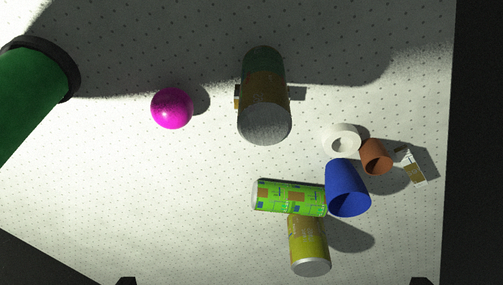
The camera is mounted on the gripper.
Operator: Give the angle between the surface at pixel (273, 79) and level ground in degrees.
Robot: 90
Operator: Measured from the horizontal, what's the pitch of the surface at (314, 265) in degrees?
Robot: 0
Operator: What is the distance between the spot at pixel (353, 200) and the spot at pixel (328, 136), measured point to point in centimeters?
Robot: 12
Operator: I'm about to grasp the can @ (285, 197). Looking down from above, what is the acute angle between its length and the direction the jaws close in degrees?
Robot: 8
